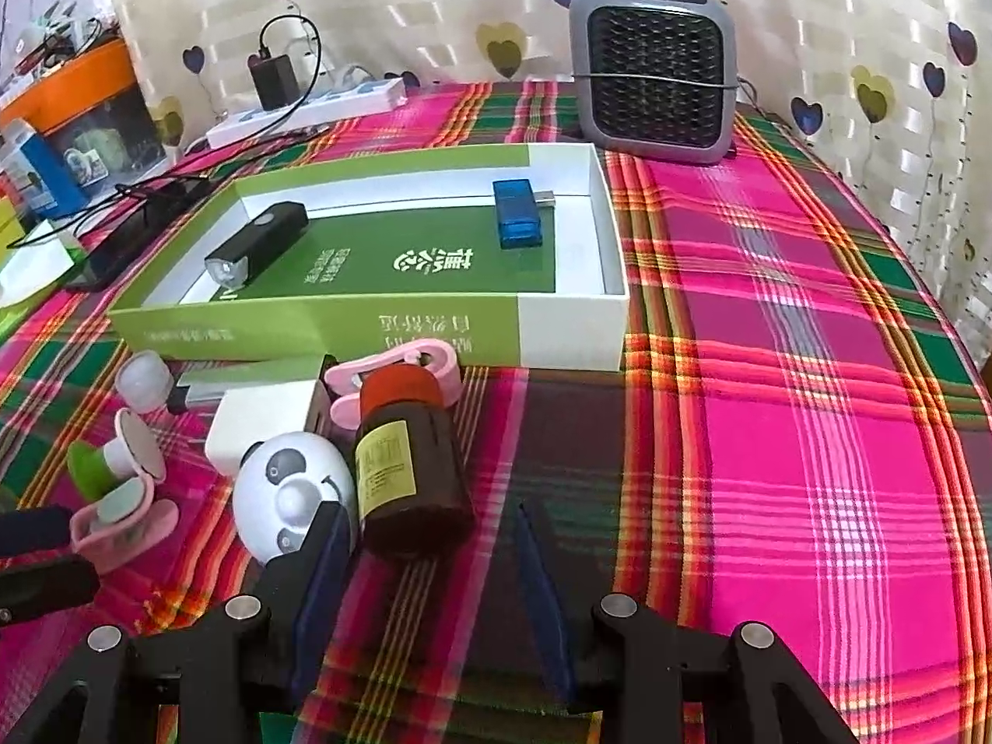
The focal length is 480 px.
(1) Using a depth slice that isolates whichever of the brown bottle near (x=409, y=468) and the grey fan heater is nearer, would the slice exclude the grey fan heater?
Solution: yes
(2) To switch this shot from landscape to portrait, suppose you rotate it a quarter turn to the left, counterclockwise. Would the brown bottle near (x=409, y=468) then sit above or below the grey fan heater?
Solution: below
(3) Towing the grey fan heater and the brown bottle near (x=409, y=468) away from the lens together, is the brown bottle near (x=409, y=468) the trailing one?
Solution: yes
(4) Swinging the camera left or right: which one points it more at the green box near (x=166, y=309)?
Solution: left
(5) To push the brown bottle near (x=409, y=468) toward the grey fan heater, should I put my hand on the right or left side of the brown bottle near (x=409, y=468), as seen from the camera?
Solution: left
